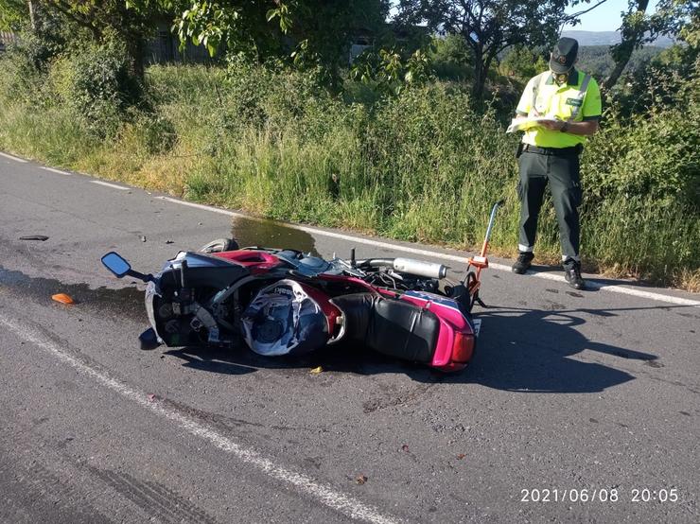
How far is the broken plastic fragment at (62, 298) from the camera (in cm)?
516.4
